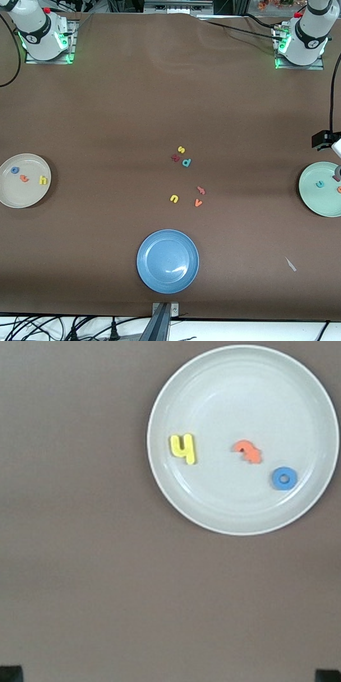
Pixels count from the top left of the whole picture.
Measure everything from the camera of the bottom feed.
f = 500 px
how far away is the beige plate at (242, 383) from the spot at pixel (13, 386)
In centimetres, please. Estimated: 25.1 cm.
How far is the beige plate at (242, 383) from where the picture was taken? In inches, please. About 20.1 in from the camera.
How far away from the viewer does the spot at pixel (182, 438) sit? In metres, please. Estimated at 0.533 m.
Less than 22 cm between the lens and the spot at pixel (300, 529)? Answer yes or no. No.
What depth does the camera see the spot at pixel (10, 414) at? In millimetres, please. Maybe 563 mm.
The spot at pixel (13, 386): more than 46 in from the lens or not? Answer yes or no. No.
